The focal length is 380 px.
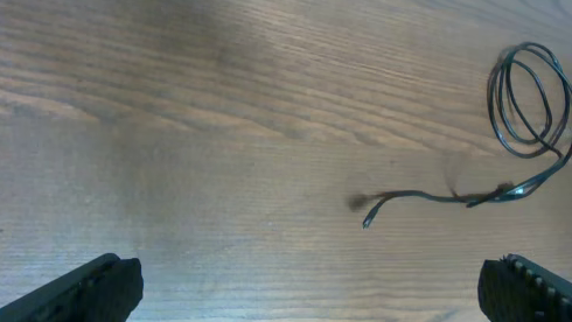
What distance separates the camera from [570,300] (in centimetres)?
6.7

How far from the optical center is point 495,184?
18.29 inches

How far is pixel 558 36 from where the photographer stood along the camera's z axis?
0.56 meters

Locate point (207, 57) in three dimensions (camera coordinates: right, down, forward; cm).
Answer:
(-7.4, -9.8, 36.0)

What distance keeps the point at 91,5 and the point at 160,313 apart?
0.27m

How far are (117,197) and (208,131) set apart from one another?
9.3 cm

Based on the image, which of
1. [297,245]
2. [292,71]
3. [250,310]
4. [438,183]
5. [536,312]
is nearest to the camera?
[536,312]

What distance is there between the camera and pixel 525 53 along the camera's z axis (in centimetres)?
52.4

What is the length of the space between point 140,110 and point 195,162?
6.4 cm

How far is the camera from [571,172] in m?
0.52

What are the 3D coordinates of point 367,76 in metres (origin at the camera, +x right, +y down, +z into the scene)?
(0.092, -0.096, 0.420)

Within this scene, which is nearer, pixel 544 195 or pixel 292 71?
pixel 292 71

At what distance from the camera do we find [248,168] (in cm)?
35.8

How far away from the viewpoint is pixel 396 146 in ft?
1.38

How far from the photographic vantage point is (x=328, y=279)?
37.0 cm

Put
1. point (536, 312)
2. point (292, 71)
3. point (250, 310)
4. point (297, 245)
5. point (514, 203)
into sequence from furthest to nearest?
point (514, 203) → point (292, 71) → point (297, 245) → point (250, 310) → point (536, 312)

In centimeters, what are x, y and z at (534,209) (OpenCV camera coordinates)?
(33.0, 6.5, 48.3)

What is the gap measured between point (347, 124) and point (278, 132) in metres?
0.08

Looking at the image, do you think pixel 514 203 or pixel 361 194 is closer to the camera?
pixel 361 194

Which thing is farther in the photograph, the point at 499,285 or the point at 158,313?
the point at 158,313

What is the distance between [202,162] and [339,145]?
0.14 meters

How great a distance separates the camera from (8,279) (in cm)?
28.7

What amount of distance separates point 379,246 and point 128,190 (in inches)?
9.73
